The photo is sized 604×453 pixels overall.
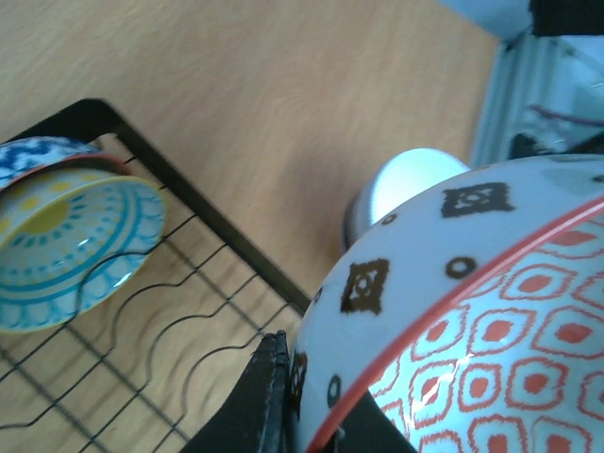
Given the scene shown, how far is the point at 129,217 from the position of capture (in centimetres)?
27.8

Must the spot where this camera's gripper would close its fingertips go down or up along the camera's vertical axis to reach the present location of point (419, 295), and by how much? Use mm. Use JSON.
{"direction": "up", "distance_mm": 24}

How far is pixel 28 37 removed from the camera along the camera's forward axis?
334 mm

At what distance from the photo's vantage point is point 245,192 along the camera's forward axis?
35.0 centimetres

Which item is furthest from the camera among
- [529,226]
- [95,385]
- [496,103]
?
[496,103]

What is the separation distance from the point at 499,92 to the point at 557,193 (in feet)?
1.738

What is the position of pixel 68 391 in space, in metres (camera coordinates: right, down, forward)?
(-0.167, 0.121, 0.264)

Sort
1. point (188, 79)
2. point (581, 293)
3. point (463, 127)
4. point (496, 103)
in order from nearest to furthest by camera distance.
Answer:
point (581, 293), point (188, 79), point (463, 127), point (496, 103)

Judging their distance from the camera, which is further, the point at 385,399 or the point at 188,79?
the point at 188,79

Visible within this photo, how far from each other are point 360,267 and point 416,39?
0.495m

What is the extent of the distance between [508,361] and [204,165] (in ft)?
0.957

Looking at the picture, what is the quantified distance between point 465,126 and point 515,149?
6.7 cm

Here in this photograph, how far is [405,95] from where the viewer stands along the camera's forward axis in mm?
442

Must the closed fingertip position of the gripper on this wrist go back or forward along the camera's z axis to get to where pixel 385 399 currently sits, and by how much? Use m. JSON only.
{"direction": "forward", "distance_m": 0.018}

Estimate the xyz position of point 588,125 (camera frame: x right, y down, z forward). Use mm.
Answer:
(409, -138, 517)

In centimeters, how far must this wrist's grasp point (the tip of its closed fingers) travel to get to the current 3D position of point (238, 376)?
23.2

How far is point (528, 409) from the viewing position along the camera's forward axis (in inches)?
4.85

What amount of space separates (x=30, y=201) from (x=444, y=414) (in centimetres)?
21.2

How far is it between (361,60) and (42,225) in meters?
0.368

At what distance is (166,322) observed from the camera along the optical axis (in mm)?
299

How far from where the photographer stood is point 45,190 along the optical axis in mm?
193

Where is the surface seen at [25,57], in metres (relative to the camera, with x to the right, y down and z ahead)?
(-0.245, -0.149, 0.328)

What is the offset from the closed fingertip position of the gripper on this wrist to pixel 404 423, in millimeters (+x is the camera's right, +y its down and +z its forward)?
(33, 30, 23)

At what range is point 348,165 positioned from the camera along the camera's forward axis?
1.282 feet

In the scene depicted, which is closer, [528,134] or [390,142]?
[390,142]

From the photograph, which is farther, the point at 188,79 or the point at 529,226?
the point at 188,79

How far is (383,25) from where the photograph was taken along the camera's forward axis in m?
0.466
